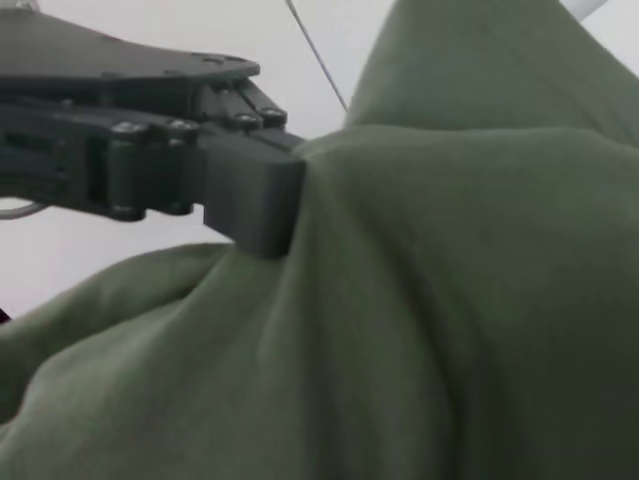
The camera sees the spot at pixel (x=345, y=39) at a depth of 64 centimetres.
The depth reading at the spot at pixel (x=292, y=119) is 64 centimetres.
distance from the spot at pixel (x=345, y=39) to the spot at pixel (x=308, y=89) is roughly 6 centimetres
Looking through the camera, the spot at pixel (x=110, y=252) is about 63 centimetres away.
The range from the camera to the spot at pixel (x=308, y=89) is 64 centimetres.
